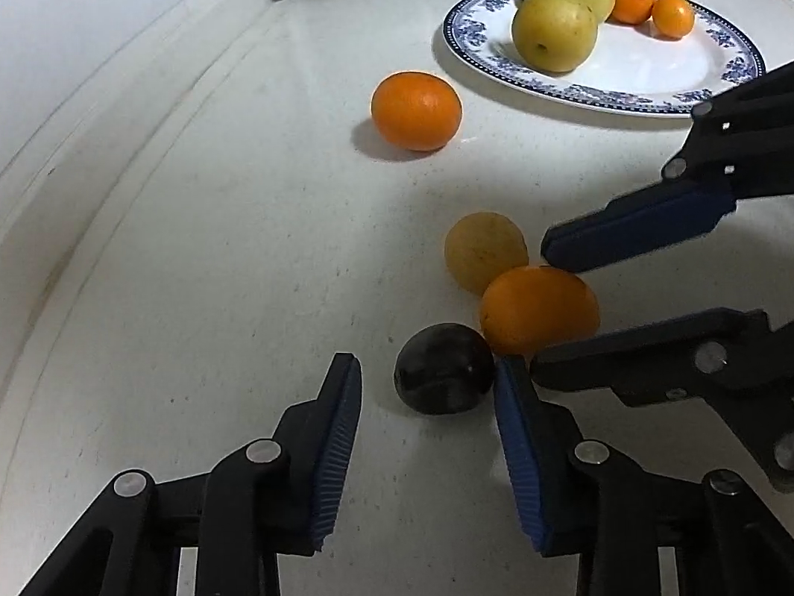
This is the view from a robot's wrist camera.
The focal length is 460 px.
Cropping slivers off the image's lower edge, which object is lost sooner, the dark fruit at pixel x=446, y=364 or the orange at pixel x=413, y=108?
the dark fruit
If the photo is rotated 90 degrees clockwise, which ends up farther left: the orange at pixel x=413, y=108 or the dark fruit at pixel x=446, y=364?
the dark fruit
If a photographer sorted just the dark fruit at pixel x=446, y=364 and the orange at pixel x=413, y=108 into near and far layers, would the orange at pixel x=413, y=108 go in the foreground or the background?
the background
